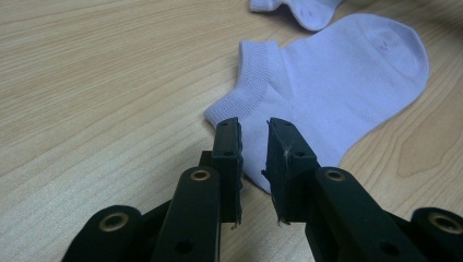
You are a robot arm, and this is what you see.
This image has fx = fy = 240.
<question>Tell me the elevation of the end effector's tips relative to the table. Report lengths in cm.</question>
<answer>1.9 cm</answer>
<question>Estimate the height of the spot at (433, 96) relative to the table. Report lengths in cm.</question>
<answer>0.0 cm</answer>
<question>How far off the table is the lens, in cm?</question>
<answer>11.5 cm</answer>
